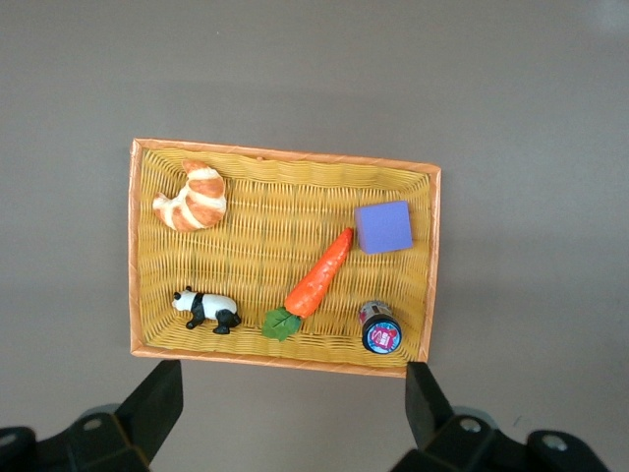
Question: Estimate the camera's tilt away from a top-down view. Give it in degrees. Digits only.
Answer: 5

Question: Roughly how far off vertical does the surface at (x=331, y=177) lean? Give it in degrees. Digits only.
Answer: 25

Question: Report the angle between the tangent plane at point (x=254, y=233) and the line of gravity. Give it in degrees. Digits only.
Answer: 89

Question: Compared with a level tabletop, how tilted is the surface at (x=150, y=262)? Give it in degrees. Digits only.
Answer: 66

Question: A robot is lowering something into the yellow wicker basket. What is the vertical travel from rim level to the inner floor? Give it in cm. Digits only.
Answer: 6

